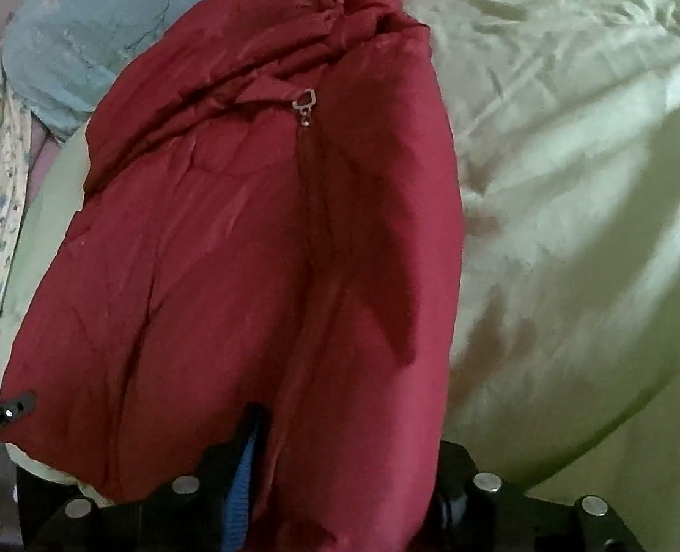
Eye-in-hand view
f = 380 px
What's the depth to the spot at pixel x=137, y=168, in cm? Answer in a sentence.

The spot at pixel x=137, y=168 has a depth from the camera of 35.0 cm.

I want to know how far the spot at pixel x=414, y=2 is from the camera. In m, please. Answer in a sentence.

Measured from the camera, the spot at pixel x=414, y=2 is 0.310 m away.

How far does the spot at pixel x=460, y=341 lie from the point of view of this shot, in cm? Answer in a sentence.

The camera is separated from the spot at pixel x=460, y=341 by 13.3 cm.

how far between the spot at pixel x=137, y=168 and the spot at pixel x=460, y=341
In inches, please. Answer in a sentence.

distance from the spot at pixel x=137, y=168 to the spot at pixel x=460, y=341 is roughly 14.4 in

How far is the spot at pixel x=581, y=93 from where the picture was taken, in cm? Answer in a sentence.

The camera sees the spot at pixel x=581, y=93 at a depth of 16.4 cm.

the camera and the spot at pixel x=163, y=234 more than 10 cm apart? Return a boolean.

true

